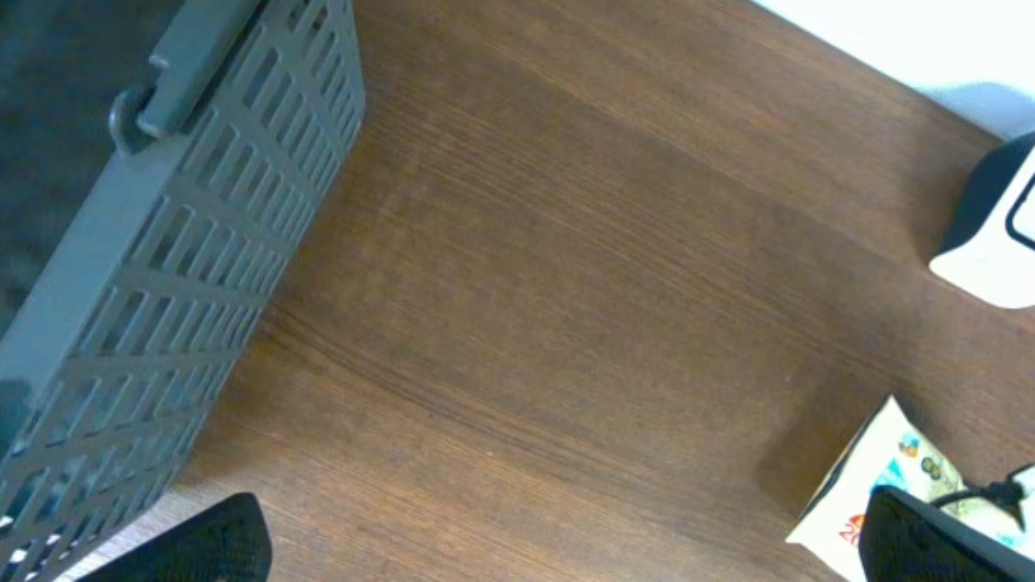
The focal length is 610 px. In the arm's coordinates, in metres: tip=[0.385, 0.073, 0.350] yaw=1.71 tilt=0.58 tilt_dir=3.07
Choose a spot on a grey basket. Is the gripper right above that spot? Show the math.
Grey basket: at (134, 237)
Going straight down, the gripper lands at: (500, 406)
Error right in the image ≈ -0.136 m
Error up in the image ≈ 0.069 m
Image right, in the arm's axes = (cos(yaw), sin(yaw)) = (cos(1.71), sin(1.71)) = (-0.139, 0.990)
Image up, in the arm's axes = (-sin(yaw), cos(yaw)) = (-0.990, -0.139)
Move = error right * image right + error up * image up = -0.136 * (-0.139, 0.990) + 0.069 * (-0.990, -0.139) = (-0.049, -0.144) m
Goal = tip + move = (0.385, 0.073) + (-0.049, -0.144) = (0.336, -0.071) m
Distance to move = sqrt((-0.049)^2 + (-0.144)^2) = 0.152 m
Lined up (within 0.02 m)? 0.152 >= 0.02, so no
